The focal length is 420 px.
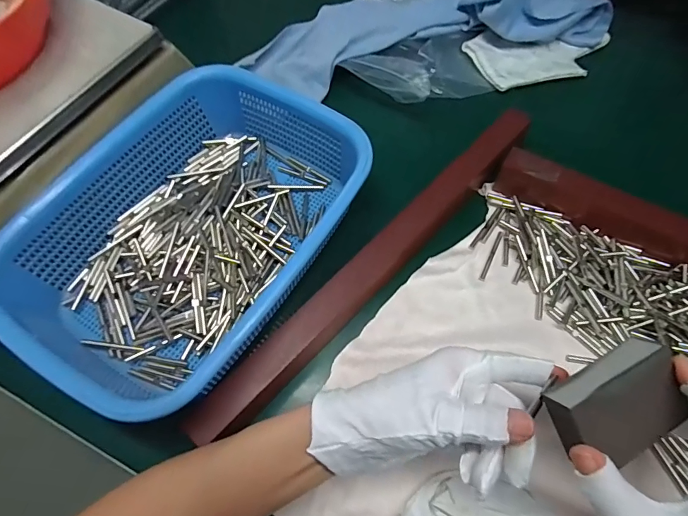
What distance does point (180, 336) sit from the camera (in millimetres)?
353

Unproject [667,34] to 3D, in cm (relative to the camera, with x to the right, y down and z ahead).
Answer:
(43.2, -29.7, 55.6)

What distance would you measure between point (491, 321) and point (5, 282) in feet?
1.24

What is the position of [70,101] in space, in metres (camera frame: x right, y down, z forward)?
(-0.210, -0.121, 0.340)

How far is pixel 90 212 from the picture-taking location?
0.38 meters

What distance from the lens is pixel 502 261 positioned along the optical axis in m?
0.37

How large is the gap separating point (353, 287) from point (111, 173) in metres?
0.23

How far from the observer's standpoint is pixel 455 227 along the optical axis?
1.279ft

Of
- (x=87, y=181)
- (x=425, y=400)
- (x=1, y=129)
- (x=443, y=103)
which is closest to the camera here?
(x=425, y=400)

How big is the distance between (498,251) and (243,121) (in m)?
0.29

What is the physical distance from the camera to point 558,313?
0.34 m

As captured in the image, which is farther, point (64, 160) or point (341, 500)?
point (64, 160)

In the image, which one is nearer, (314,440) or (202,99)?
(314,440)

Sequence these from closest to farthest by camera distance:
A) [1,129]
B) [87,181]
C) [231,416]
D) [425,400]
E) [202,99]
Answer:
1. [425,400]
2. [231,416]
3. [1,129]
4. [87,181]
5. [202,99]

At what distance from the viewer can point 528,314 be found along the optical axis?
34.9cm

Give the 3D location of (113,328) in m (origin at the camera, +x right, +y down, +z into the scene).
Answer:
(-0.191, 0.059, 0.358)

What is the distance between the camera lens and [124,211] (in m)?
0.40

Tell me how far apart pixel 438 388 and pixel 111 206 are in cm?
32.7

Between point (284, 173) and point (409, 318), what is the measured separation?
194 millimetres

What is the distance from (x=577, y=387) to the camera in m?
0.22

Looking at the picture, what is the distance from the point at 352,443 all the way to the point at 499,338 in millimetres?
168

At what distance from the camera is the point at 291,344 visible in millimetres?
315

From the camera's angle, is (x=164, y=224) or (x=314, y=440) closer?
(x=314, y=440)
